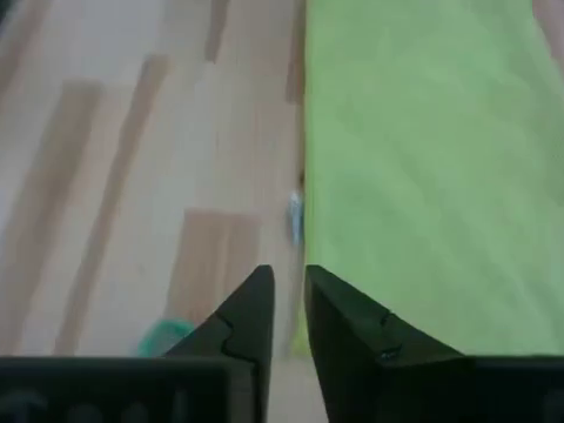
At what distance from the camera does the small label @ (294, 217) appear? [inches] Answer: About 7.5 in.
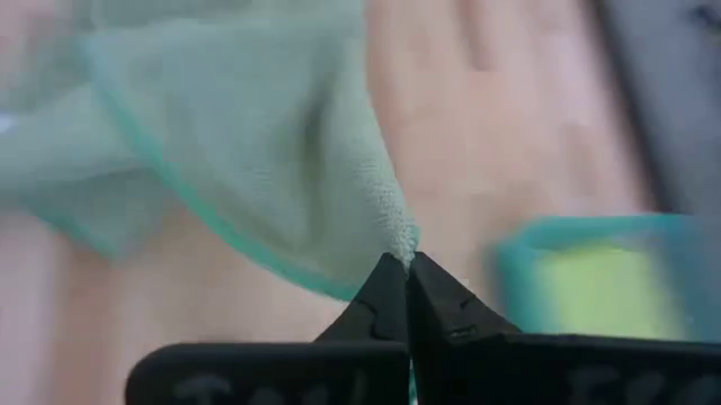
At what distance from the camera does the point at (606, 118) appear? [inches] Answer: About 17.8 in.
